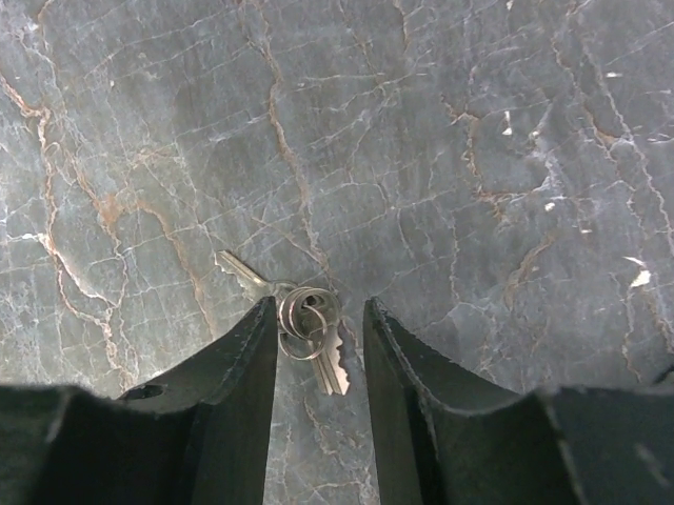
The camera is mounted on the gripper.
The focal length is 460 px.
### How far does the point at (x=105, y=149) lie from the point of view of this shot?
170 mm

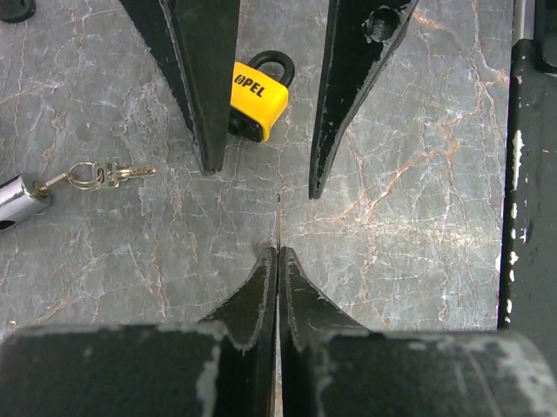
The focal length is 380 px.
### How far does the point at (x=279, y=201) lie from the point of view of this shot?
259 mm

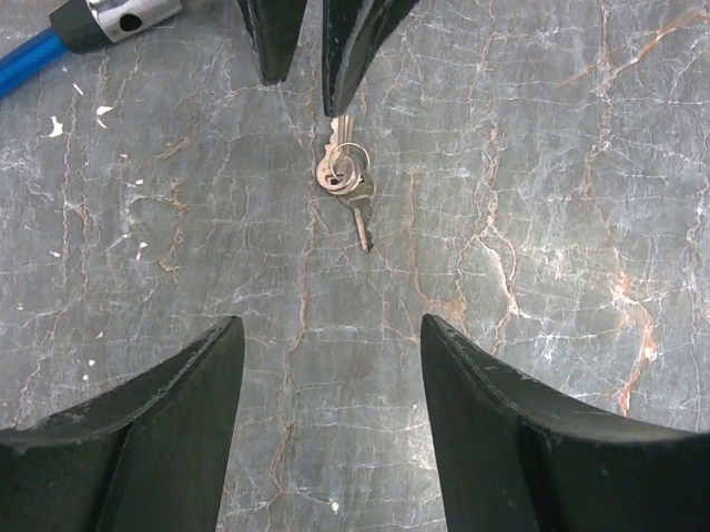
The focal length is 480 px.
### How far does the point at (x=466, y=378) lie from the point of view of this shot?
97 mm

